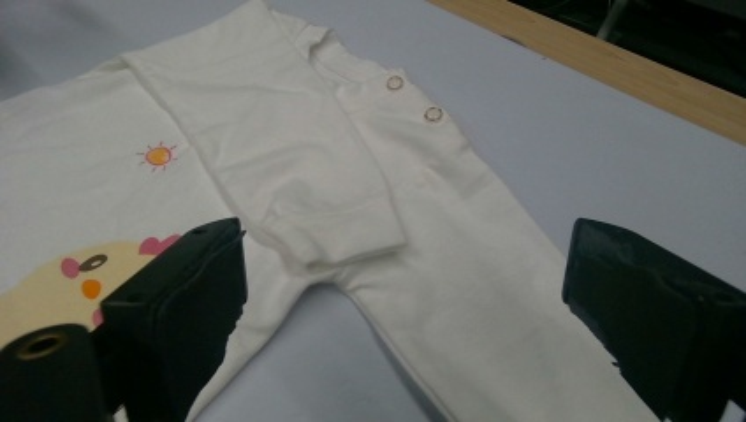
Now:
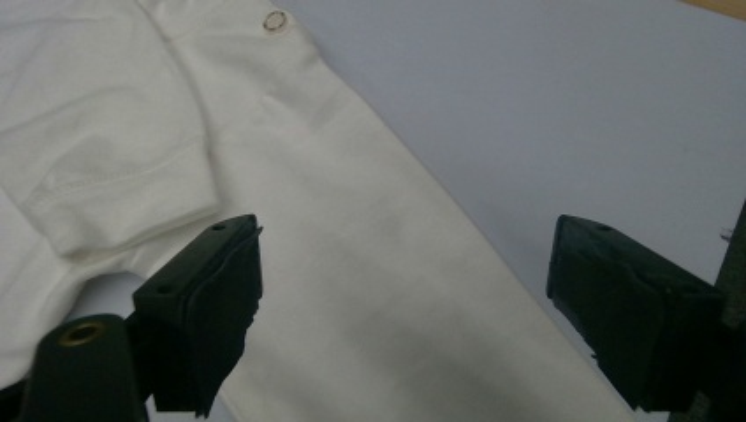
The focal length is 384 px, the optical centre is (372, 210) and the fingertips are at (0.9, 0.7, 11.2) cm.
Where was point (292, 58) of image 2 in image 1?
[450, 144]
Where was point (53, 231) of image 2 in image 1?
[296, 245]
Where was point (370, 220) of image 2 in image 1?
[511, 271]
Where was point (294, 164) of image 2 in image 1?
[451, 221]
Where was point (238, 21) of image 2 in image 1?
[403, 109]
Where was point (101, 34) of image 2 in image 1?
[297, 103]
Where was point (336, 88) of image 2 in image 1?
[484, 171]
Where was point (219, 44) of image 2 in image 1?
[389, 124]
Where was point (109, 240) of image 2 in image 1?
[331, 257]
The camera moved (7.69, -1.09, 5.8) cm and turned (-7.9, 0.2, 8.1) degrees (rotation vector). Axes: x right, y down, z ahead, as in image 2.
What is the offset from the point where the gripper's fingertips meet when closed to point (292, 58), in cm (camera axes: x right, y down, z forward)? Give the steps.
Match in image 1: (450, 144)
Lens distortion: small
Corrected for the turn = (450, 144) rotated by (7.9, -0.2, -8.1) degrees = (437, 77)
Shift in x = 437 - 292 = 145 px
Pixels from centre = 437 - 372 = 65 px
Depth = (focal length * move right - pixels from centre * move ahead) / shift = (384 * 7.69 - 65 * 5.8) / 145 = (2952.96 - 377) / 145 = 2575.96 / 145 = 17.8 cm
Right of the camera = (x - centre x) * depth / focal length = (292 - 372) * 17.8 / 384 = -3.7 cm
Down from the camera = (y - centre y) * depth / focal length = (58 - 210) * 17.8 / 384 = -7.0 cm
Offset = (right, down, depth) - fingertips = (-3.7, -7.0, 17.8) - (0.9, 0.7, 11.2) = (-4.6, -7.7, 6.6) cm
Between the fingers? no
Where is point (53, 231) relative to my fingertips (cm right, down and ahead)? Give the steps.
Match in image 1: (296, 245)
Lens distortion: small
Corrected for the turn = (296, 245) rotated by (7.9, -0.2, -8.1) degrees = (297, 203)
Shift in x = 297 - 53 = 244 px
Pixels from centre = 297 - 372 = -75 px
Depth = (focal length * move right - pixels from centre * move ahead) / shift = (384 * 7.69 - (-75) * 5.8) / 244 = (2952.96 - (-435)) / 244 = 3387.96 / 244 = 13.9 cm
Right of the camera: about -11.7 cm
Down from the camera: about 0.7 cm
Offset = (right, down, depth) - fingertips = (-11.7, 0.7, 13.9) - (0.9, 0.7, 11.2) = (-12.6, 0.0, 2.7) cm
Between the fingers? no
